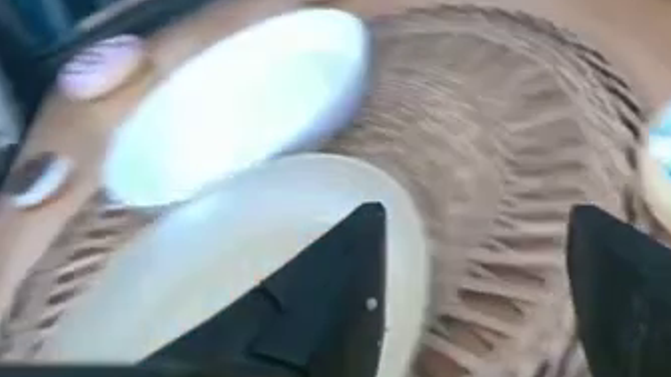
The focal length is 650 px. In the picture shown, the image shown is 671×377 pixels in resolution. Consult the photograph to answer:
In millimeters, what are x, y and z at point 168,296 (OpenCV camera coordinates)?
(-83, 54, 349)

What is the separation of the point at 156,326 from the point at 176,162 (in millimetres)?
141

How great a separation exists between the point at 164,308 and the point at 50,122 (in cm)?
39.6

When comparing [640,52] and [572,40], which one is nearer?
[640,52]

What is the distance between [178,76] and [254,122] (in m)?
0.103

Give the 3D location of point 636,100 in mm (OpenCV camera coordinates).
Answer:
(145, -42, 294)

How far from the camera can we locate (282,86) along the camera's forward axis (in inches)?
18.11

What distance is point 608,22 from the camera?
1.155 feet

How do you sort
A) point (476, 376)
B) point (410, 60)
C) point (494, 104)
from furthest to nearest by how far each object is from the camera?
point (410, 60), point (494, 104), point (476, 376)

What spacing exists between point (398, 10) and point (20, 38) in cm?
46.6

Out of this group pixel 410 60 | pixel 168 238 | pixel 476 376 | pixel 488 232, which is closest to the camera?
pixel 476 376

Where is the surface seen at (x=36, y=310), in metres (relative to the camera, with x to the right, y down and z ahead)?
(-0.175, 0.071, 0.419)

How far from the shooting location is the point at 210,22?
0.672 metres

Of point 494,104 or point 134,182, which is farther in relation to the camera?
point 134,182

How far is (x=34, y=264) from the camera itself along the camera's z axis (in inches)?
18.22

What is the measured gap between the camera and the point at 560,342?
0.754ft

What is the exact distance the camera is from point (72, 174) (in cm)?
55.1

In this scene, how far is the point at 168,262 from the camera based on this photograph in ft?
1.206

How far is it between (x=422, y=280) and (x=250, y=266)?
0.097 metres

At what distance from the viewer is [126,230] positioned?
1.433 ft

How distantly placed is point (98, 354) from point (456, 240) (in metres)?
0.186

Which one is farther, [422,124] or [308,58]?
[308,58]

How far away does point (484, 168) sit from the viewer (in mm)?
311
